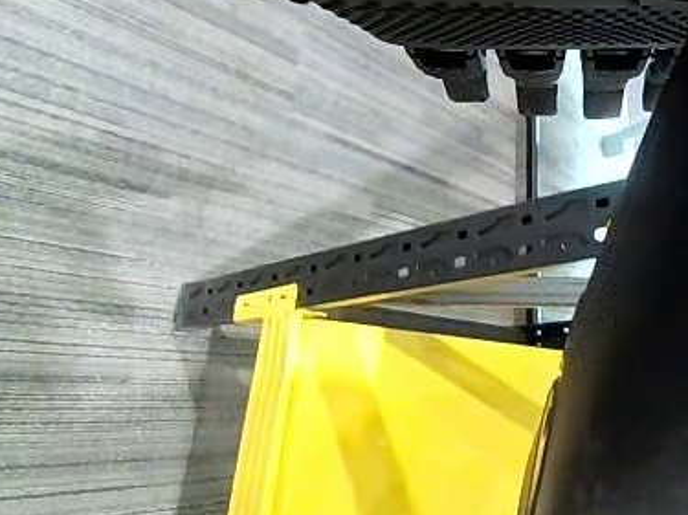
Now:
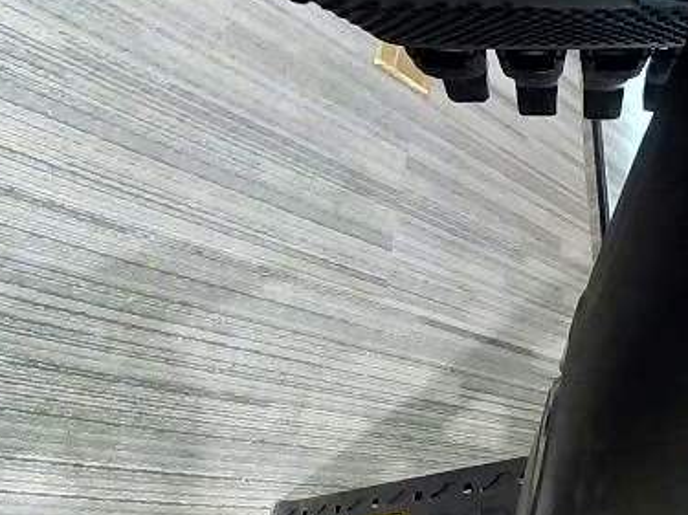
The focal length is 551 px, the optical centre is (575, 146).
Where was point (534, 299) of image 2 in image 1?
[453, 135]
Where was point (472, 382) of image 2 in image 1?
[385, 202]
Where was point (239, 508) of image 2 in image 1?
[144, 286]
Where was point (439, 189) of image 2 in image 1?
hidden
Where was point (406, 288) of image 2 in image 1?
[315, 105]
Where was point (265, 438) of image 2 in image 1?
[167, 227]
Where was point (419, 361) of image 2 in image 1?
[329, 177]
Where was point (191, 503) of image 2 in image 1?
[94, 276]
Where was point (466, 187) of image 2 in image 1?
hidden
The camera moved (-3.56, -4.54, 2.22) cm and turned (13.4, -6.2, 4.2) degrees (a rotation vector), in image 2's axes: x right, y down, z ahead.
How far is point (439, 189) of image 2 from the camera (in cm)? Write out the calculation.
Match in image 1: hidden, so can't triangulate
Depth by eye ≈ 89.1 cm
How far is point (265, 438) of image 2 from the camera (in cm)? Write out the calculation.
Match in image 1: (167, 227)
Lens distortion: small
Without the rotation = (167, 227) rotated by (-13.4, 6.2, -4.2) degrees = (241, 383)
Parallax in y = 383 − 438 = -55 px
Pixels from centre = 383 − 146 = 237 px
Depth = (focal length × move down − pixels from centre × move ahead) ÷ parallax = (551 × (-4.54) − 237 × 2.22) ÷ (-55) = (-2501.54 − 526.14) ÷ (-55) = -3027.68 ÷ (-55) = 55.0 cm
